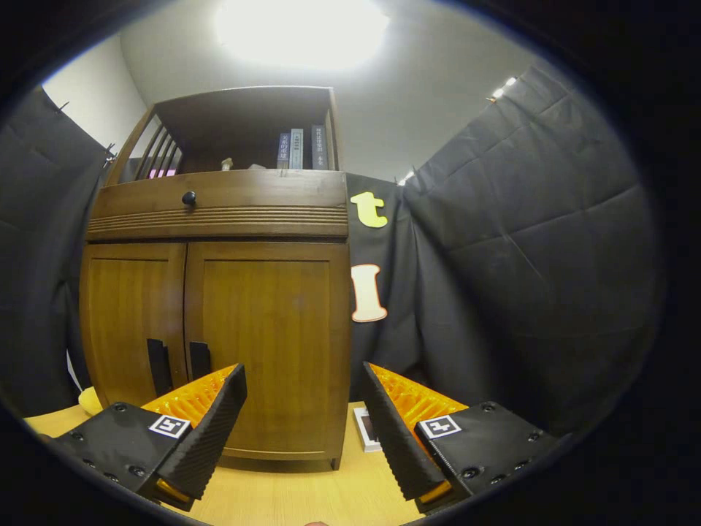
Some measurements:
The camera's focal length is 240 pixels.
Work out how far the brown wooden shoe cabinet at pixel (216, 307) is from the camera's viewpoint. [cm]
31.6 cm
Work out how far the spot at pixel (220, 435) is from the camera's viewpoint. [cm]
7.1 cm
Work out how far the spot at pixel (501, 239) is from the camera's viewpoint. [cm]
73.1 cm
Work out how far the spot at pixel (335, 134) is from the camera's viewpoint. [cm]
48.8 cm
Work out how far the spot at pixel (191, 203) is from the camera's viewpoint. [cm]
32.4 cm
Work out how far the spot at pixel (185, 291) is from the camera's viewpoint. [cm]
30.6 cm
